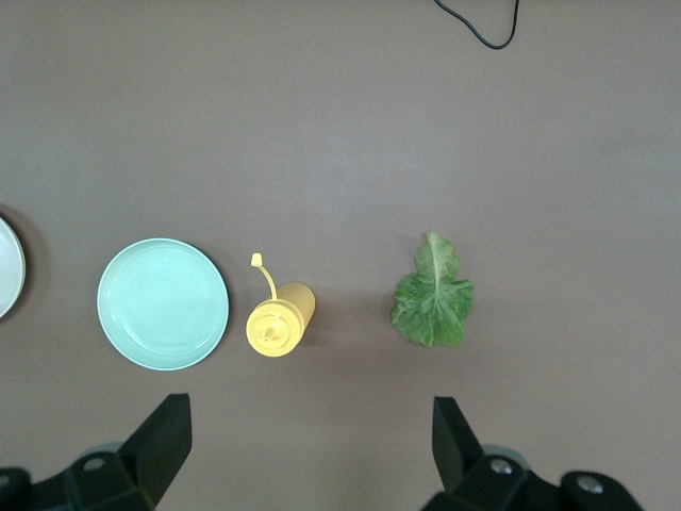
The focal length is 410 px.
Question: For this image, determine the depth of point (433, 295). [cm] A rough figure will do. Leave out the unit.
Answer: 60

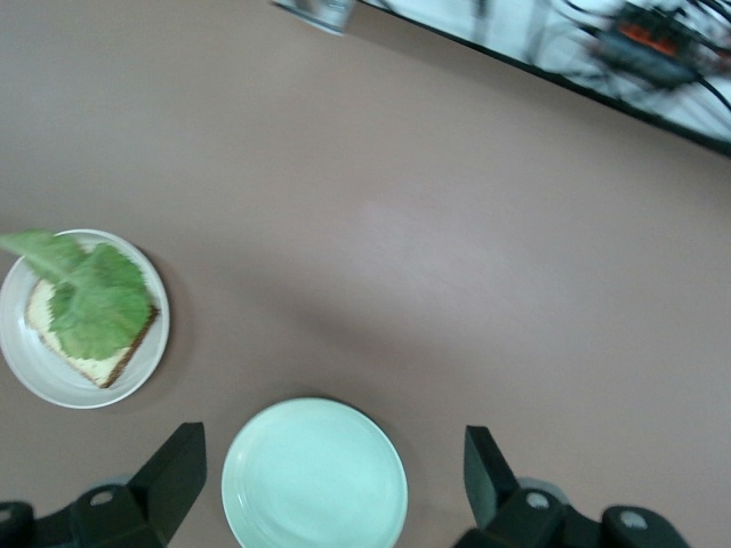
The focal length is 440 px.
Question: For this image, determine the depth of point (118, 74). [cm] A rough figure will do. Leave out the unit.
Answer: 51

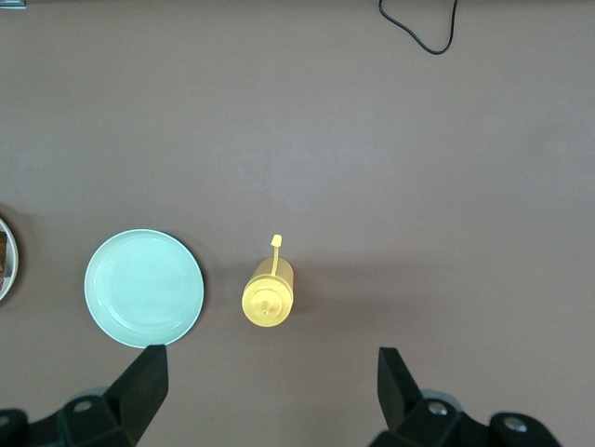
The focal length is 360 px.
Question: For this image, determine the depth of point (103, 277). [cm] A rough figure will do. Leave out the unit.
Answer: 60

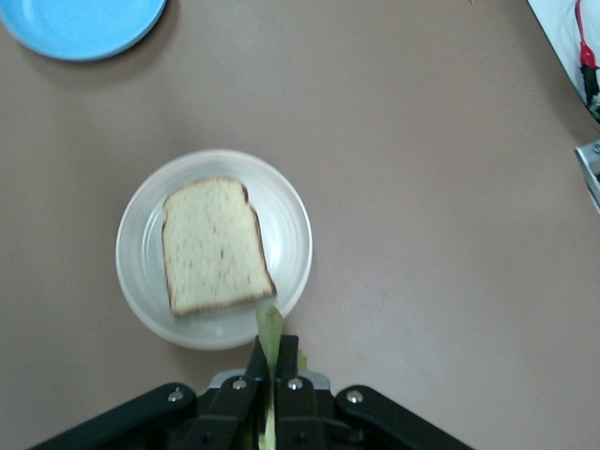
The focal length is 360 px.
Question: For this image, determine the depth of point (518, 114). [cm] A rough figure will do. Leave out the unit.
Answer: 42

